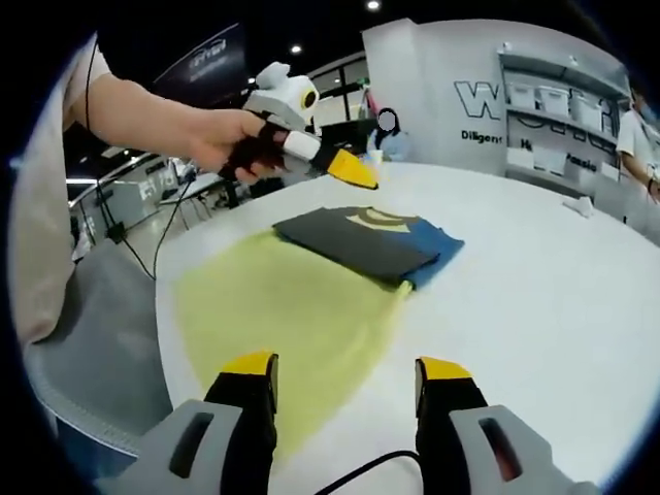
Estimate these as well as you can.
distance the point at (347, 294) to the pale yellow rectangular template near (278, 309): 9 centimetres
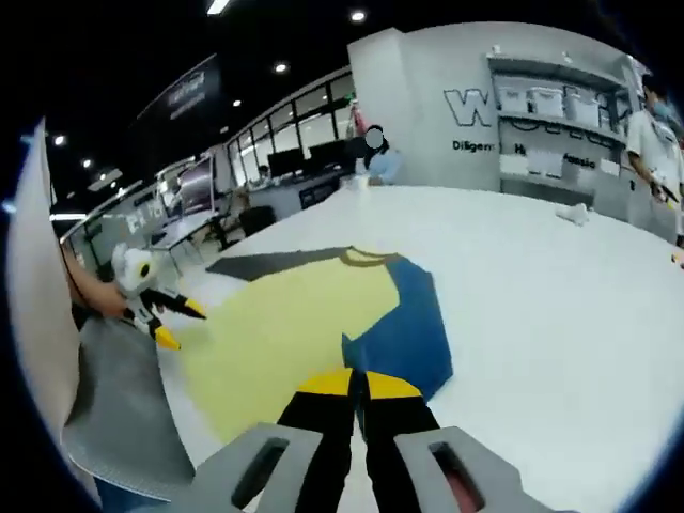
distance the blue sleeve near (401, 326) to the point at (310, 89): 465 centimetres
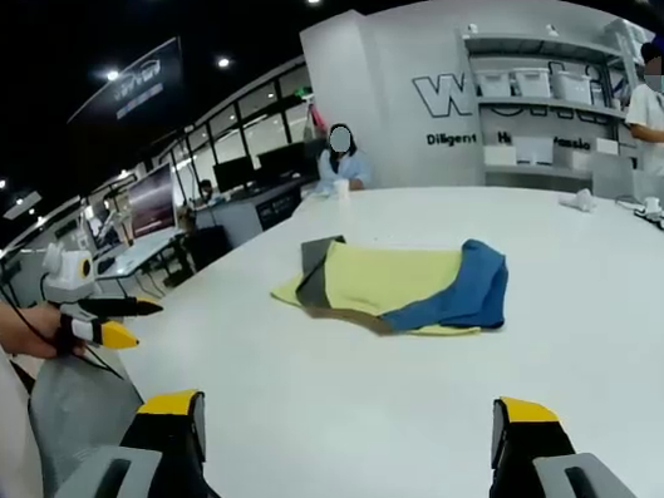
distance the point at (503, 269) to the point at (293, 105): 405 centimetres
